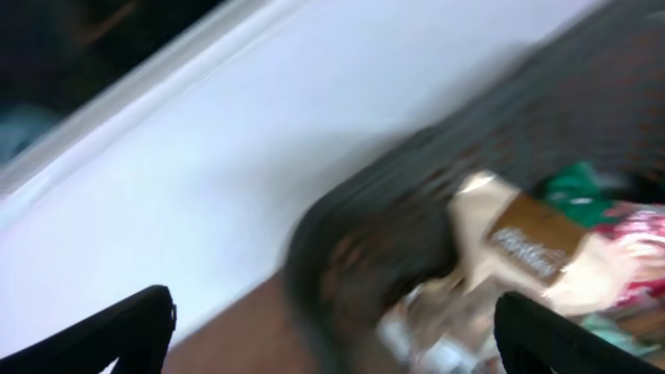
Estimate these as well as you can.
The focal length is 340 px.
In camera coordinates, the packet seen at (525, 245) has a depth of 326 millimeters.
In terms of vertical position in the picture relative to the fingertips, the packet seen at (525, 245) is further up.
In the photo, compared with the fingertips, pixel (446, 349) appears lower.
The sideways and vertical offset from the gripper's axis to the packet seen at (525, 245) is 186 millimeters right and 122 millimeters down.
